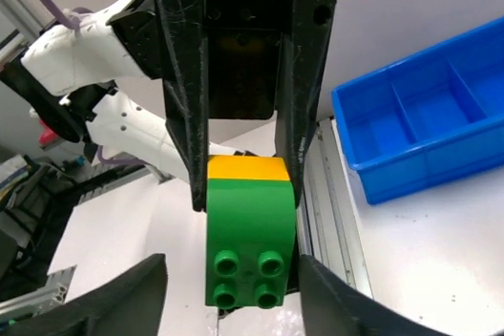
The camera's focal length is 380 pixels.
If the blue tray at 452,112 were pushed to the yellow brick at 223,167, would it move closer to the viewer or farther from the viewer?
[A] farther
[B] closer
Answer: [B] closer
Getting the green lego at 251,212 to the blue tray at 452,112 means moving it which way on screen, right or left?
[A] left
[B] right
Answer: [B] right
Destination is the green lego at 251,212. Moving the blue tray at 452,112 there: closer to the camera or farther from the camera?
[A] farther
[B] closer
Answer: [B] closer
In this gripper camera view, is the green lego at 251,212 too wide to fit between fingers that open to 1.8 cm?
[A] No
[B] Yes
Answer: [B] Yes
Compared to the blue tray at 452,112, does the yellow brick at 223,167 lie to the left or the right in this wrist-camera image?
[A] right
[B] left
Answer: [B] left
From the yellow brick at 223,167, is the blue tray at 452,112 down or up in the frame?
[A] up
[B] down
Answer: [A] up
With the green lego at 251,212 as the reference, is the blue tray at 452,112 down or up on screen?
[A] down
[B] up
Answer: [B] up
